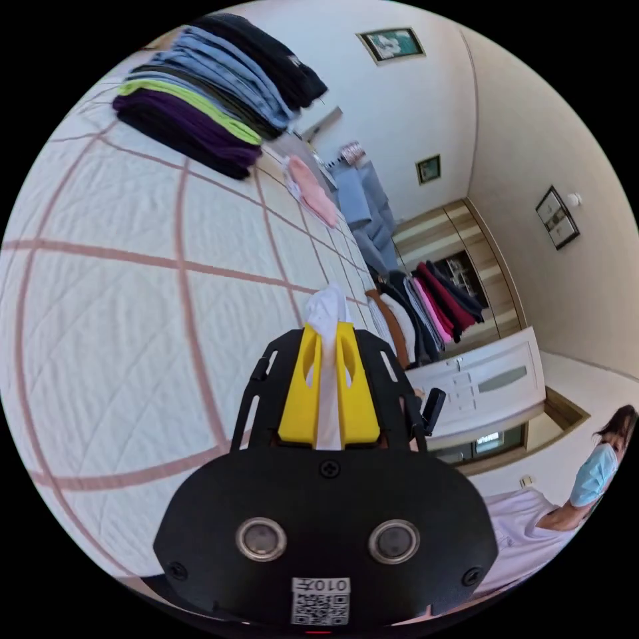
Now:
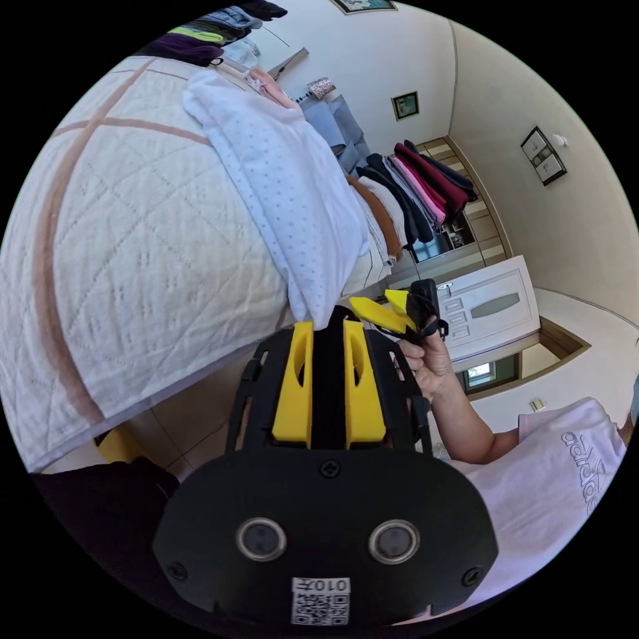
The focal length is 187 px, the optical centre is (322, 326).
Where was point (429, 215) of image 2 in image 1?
[437, 338]
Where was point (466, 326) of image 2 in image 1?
[473, 400]
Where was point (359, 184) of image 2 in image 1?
[380, 299]
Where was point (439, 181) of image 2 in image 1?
[450, 307]
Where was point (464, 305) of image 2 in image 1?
[472, 380]
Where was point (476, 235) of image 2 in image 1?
[490, 300]
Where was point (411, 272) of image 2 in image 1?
hidden
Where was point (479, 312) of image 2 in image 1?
[486, 387]
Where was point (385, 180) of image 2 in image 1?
[403, 300]
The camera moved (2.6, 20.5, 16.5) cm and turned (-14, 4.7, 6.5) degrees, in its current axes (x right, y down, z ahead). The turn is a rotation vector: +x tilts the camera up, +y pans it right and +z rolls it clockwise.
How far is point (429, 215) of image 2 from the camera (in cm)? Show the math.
Same point in image 1: (437, 338)
Lens distortion: too large to triangulate
Depth by eye ≈ 50.1 cm
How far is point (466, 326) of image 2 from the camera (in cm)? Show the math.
Same point in image 1: (473, 400)
Lens distortion: too large to triangulate
Depth by eye ≈ 169.9 cm
